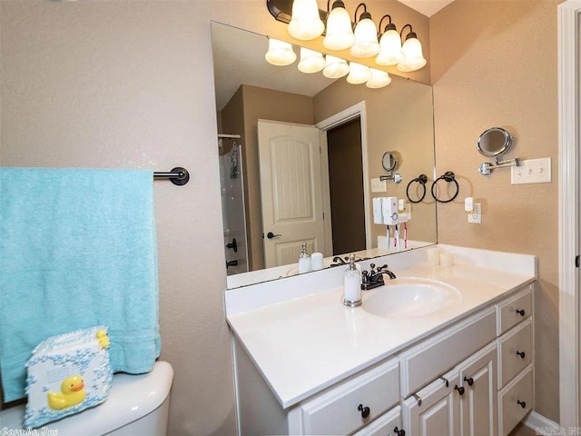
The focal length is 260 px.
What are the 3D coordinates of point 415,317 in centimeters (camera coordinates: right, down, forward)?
(45, 36, 93)

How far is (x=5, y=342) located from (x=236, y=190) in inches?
30.5

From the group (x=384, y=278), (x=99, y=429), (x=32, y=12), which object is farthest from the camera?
(x=384, y=278)

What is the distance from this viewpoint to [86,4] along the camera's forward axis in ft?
2.60

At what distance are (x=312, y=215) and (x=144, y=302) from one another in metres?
0.82

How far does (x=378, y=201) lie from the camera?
4.88 ft

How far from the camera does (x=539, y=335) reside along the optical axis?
130 cm

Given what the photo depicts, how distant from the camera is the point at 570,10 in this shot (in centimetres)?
111

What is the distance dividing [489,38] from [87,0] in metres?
1.81

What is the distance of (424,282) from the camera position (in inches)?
51.4

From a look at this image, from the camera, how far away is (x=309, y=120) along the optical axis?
4.26 ft

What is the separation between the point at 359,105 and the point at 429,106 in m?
0.55

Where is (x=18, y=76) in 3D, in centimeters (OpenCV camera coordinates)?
(-76, -39, 72)

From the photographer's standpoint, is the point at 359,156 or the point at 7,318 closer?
the point at 7,318

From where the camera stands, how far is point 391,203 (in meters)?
1.44

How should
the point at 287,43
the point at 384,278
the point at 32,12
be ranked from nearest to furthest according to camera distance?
the point at 32,12
the point at 287,43
the point at 384,278

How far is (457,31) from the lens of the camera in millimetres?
1494

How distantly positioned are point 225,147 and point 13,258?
0.70 m

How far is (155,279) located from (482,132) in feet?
5.70

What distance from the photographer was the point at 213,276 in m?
1.00

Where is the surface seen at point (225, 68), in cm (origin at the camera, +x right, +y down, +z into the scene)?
(-26, -61, 105)

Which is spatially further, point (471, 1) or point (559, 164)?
point (471, 1)

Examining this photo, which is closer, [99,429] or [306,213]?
[99,429]
